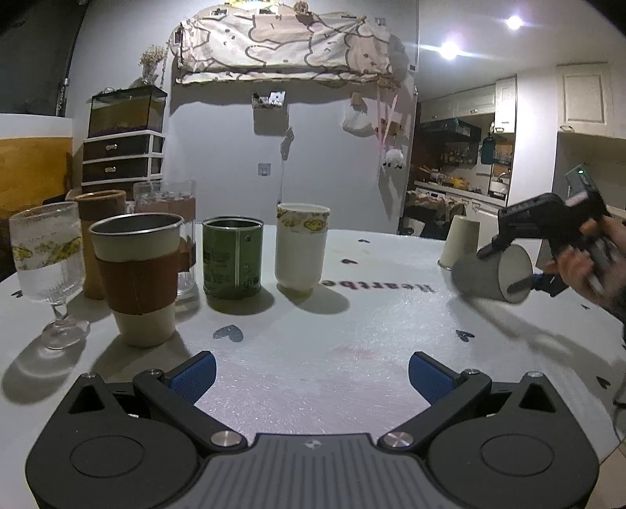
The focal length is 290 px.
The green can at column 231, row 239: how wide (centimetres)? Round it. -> 7 cm
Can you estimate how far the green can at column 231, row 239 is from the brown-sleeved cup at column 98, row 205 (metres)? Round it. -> 0.16 m
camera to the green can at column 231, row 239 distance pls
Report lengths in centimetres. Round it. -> 30 cm
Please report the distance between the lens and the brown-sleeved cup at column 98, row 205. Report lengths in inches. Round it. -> 9 in
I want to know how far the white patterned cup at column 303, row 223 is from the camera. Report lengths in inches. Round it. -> 12 in
